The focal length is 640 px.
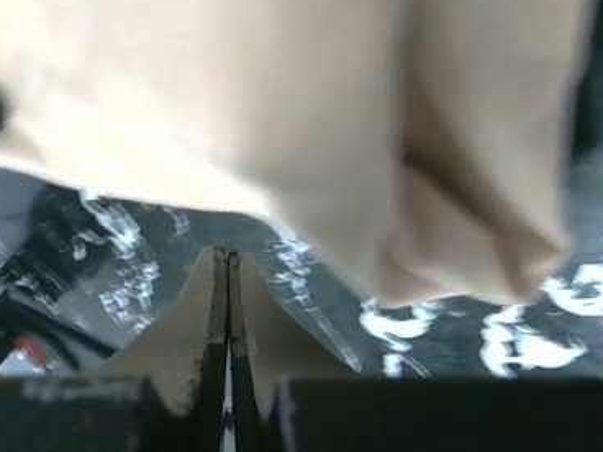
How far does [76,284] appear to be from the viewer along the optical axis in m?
0.374

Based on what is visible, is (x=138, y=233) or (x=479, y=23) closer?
(x=479, y=23)

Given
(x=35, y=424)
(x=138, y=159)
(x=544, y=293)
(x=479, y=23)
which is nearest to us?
(x=35, y=424)

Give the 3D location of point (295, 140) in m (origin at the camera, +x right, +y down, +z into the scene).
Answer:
(-0.001, -0.018, 0.136)

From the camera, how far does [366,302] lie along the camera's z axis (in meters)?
0.208

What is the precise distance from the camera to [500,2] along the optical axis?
3.99 inches

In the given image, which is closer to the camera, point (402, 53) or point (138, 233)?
point (402, 53)

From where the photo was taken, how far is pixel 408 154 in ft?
0.432

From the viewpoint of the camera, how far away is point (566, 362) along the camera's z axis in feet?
0.582

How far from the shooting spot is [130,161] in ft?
0.611

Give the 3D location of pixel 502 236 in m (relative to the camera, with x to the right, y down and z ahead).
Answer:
(0.040, 0.002, 0.134)

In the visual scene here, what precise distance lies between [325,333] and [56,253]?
7.10 inches

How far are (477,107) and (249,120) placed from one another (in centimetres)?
4.9

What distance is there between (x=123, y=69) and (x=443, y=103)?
80 millimetres

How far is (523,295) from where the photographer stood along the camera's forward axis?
0.466 feet

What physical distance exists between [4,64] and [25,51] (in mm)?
18

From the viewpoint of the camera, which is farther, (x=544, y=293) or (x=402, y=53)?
(x=544, y=293)

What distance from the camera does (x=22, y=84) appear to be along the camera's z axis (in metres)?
0.191

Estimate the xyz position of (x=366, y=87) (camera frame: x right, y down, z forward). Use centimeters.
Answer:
(1.2, -2.6, 11.9)

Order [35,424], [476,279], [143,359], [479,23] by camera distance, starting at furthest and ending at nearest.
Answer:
[476,279]
[479,23]
[143,359]
[35,424]

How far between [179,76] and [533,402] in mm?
124

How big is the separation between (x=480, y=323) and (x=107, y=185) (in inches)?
4.84

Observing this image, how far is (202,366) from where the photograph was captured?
8.2cm
